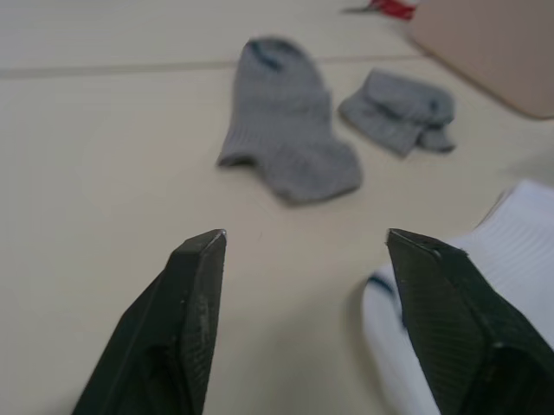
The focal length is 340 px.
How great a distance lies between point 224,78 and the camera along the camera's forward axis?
30.3 cm

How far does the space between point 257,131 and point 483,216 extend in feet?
0.537

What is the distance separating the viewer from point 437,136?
28.1 cm

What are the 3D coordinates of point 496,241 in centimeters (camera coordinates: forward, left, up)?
(21.2, -13.8, -2.2)

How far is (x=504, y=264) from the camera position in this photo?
200mm

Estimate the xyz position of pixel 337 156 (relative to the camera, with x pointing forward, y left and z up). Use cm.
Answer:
(23.8, -4.2, 3.4)

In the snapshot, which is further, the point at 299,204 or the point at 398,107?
the point at 398,107

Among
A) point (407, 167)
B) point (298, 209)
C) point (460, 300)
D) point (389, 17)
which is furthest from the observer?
point (389, 17)

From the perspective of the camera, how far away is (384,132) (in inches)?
10.62

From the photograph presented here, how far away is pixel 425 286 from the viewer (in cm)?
7.6

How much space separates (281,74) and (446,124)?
0.502 ft

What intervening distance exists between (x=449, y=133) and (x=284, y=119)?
0.150 m

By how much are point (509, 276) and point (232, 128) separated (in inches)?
7.77

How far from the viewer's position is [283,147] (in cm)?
23.5

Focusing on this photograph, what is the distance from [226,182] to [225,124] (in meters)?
0.063

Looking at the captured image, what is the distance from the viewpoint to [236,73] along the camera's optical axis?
306 mm

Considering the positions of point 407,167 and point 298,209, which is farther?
point 407,167

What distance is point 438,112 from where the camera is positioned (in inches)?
11.60

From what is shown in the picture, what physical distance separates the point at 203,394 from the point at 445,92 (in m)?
0.347

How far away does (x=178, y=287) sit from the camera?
65 mm

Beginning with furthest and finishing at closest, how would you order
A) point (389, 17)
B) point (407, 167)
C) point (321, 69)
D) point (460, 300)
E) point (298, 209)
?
point (389, 17), point (321, 69), point (407, 167), point (298, 209), point (460, 300)

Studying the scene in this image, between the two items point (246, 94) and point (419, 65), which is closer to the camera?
point (246, 94)

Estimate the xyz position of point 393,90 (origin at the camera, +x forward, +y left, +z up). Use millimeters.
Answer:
(318, -109, 107)
